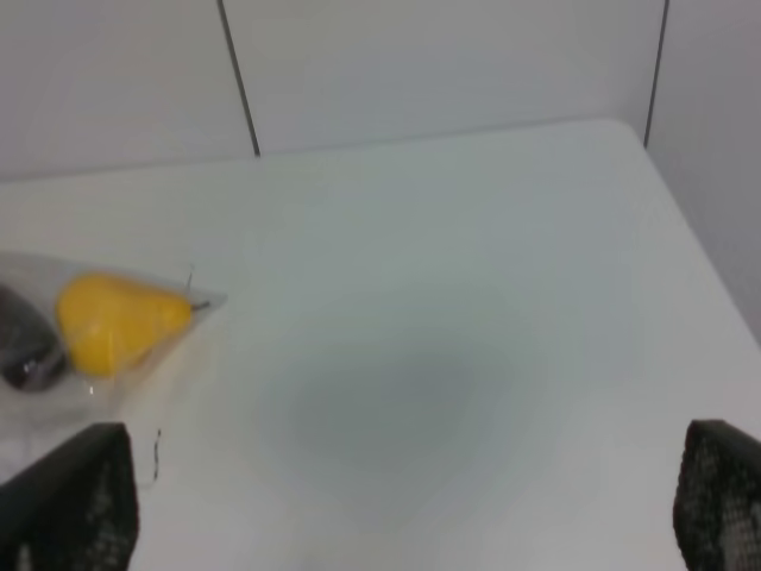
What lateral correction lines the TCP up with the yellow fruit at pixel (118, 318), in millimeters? Looks like 180 mm to the left.
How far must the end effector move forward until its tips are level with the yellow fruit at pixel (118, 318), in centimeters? 37.8 cm or so.
